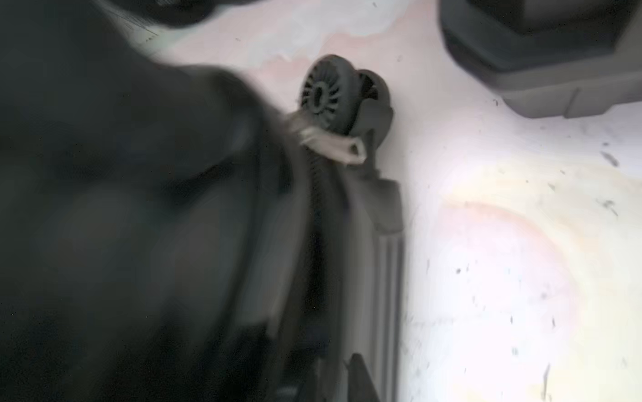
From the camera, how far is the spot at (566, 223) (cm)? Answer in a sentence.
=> Seen from the camera, the spot at (566, 223) lies at a depth of 15.9 centimetres.
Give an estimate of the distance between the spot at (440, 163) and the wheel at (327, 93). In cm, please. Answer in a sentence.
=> The estimated distance from the wheel at (327, 93) to the spot at (440, 163) is 8.2 centimetres.
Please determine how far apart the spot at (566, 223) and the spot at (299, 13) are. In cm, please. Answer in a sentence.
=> The actual distance between the spot at (566, 223) and the spot at (299, 13) is close to 24.2 centimetres.
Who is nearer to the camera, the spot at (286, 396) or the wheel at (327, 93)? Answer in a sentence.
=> Between the spot at (286, 396) and the wheel at (327, 93), the lens is nearest to the spot at (286, 396).
